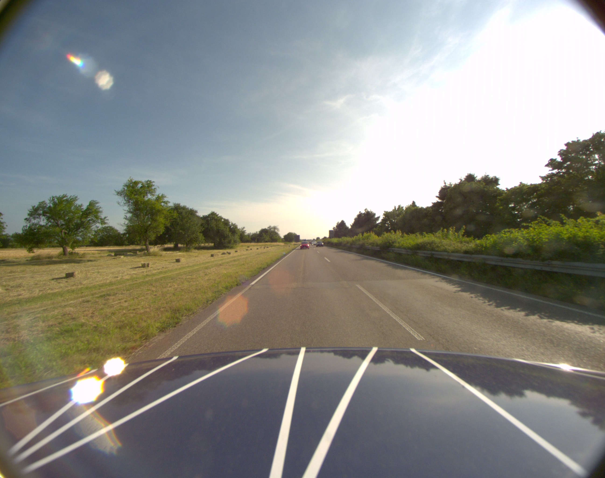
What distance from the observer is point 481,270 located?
779 cm

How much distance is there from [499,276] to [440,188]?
41.5 m

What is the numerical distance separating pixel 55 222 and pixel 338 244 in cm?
4036

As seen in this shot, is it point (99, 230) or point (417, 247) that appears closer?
point (417, 247)

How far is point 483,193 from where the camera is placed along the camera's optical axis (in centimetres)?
3090

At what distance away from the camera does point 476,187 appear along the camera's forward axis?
102 ft

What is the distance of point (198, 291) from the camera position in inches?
298

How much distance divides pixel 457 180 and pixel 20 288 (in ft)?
184

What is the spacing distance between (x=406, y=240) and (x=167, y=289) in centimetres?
1739

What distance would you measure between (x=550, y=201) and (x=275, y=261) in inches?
1103

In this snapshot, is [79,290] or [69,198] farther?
[69,198]

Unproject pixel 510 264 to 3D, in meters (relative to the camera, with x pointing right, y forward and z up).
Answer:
(6.53, 6.70, -0.72)

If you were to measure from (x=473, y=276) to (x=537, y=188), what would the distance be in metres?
25.5

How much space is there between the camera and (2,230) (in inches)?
1800

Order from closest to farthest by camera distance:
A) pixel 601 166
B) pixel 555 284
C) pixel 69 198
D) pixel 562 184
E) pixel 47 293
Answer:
pixel 555 284, pixel 47 293, pixel 601 166, pixel 562 184, pixel 69 198

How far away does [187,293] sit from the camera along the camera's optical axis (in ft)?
24.7

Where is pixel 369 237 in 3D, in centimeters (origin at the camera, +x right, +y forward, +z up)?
(820, 2643, 53)

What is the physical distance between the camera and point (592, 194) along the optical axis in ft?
60.9

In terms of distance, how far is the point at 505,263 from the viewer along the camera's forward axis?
6858mm

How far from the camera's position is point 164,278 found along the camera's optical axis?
11729 millimetres

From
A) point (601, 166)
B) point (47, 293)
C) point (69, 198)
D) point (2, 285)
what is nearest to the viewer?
point (47, 293)

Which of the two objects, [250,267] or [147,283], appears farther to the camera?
[250,267]

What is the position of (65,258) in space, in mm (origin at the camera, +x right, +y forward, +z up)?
(-28071, 25009, -2057)
